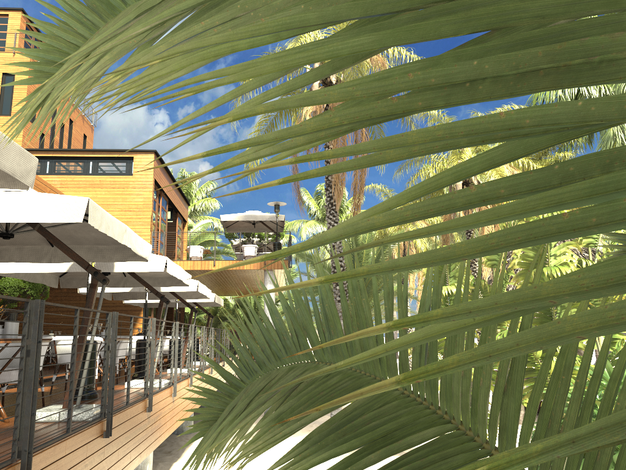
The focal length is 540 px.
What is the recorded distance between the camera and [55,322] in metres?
17.4

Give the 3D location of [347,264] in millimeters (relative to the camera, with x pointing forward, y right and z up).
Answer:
(1198, 76, -88)

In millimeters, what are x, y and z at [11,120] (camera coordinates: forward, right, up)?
(26823, -14899, 5130)

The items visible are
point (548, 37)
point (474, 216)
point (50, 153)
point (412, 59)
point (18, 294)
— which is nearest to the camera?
point (474, 216)

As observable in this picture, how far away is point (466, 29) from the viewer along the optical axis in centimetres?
35

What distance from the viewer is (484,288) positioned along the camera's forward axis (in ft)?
31.3

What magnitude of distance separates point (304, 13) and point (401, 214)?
0.66 ft

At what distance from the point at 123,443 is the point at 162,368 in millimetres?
8426

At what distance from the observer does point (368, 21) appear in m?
0.46

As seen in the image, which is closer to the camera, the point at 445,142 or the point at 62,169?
the point at 445,142

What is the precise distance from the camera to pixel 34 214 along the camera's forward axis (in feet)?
14.4

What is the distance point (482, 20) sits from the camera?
0.35 m

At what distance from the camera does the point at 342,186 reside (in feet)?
48.5

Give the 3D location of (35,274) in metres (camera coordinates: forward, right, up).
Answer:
(8.93, -4.57, -0.82)

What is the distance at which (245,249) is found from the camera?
786 inches

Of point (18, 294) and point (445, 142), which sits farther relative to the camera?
point (18, 294)

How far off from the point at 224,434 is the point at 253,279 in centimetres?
2052

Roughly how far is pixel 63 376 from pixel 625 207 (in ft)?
40.0

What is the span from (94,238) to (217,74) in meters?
6.73

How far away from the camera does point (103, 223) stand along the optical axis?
482cm

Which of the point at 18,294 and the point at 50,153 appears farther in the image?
the point at 50,153

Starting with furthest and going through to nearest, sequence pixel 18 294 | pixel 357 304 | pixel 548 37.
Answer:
1. pixel 18 294
2. pixel 357 304
3. pixel 548 37

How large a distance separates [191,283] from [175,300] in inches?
114
